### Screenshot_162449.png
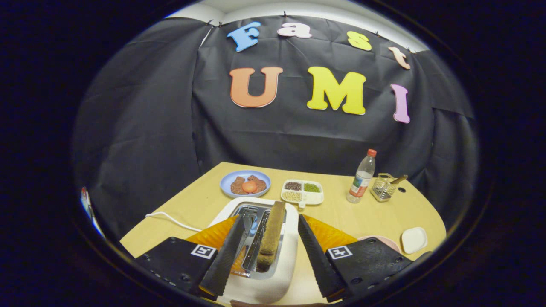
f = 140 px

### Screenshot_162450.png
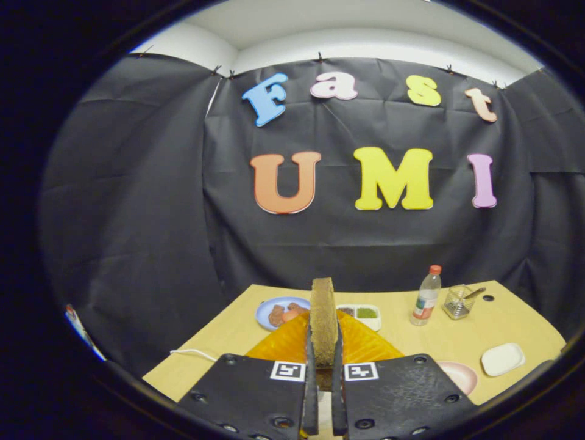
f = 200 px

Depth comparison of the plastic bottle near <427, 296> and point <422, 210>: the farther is point <422, 210>.
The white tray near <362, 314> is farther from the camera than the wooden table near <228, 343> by eleven centimetres.
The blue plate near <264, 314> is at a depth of fifty-seven centimetres.
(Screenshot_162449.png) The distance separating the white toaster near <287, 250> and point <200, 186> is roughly forty-eight centimetres.
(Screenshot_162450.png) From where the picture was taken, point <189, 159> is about eighty centimetres away.
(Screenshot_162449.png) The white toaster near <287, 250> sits twelve centimetres from the camera.
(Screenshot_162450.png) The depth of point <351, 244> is seventy-nine centimetres.
